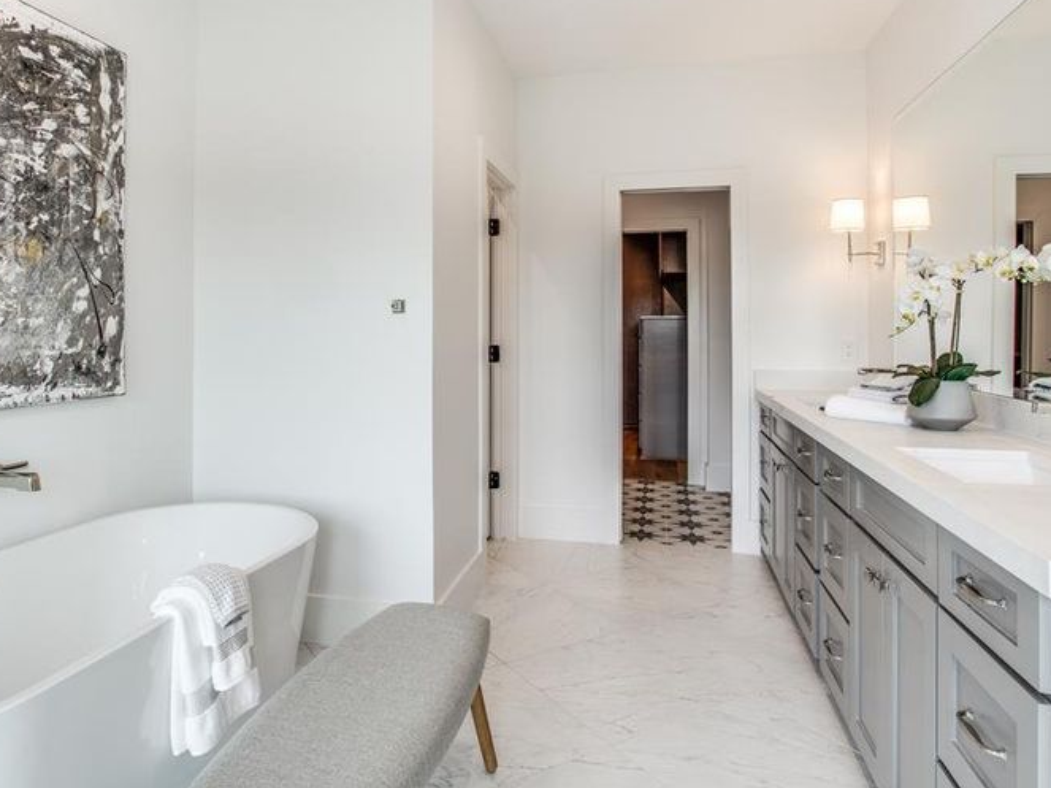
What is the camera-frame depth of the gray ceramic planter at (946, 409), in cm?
222.3
